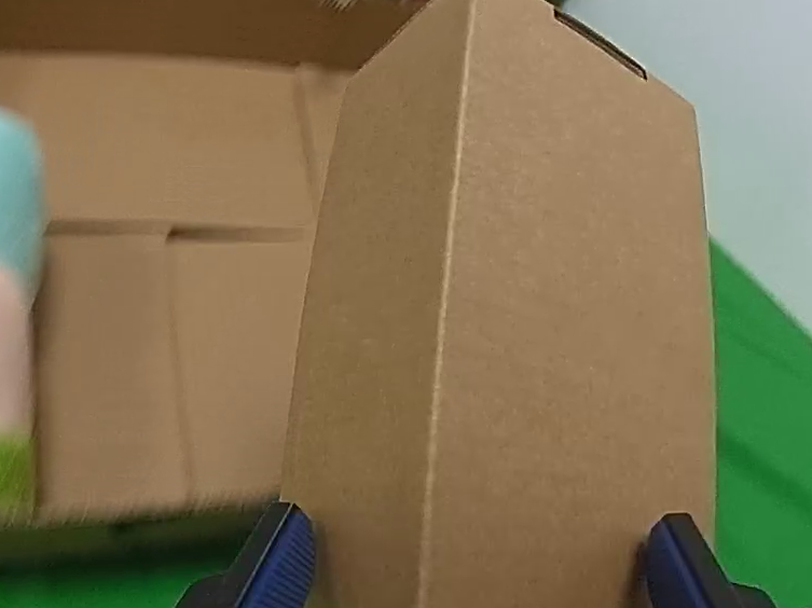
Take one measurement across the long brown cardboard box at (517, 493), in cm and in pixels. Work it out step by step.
Real span ~ 8.8 cm
Opposite edges: (282, 477), (709, 507)
Span in the image = sqrt((709 - 282)**2 + (507 - 477)**2) = 428 px
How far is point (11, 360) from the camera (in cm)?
20.7
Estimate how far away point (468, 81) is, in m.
0.121
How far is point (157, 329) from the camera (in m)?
0.313
